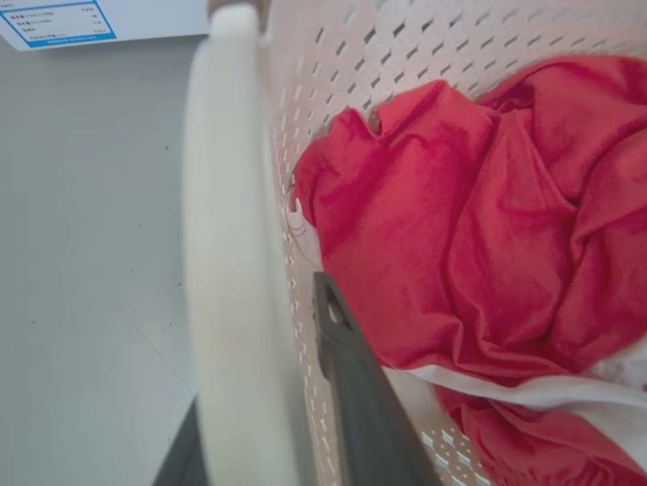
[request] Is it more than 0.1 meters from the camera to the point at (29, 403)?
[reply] yes
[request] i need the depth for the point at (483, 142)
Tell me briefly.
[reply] 0.185 meters or so.
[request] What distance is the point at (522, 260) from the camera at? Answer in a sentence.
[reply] It's 0.176 meters away.
